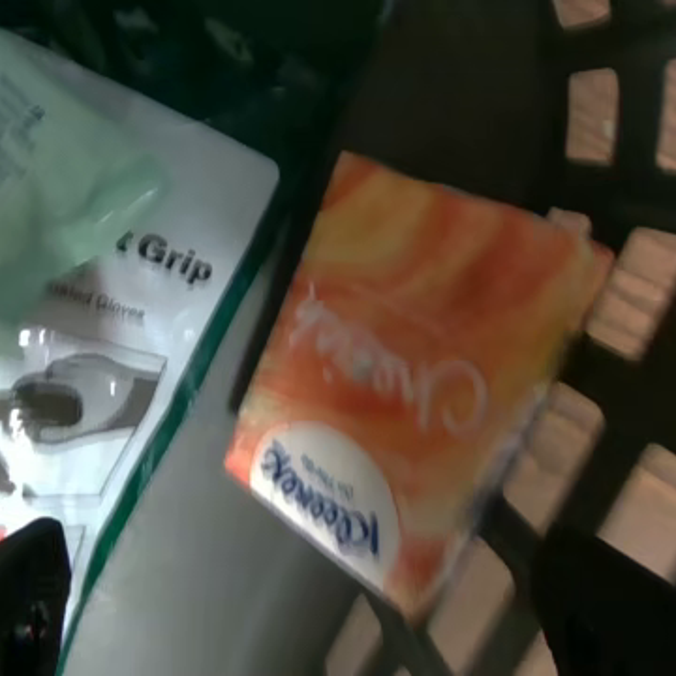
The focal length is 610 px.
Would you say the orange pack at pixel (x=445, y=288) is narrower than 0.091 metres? yes
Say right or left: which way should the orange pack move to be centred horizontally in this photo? left
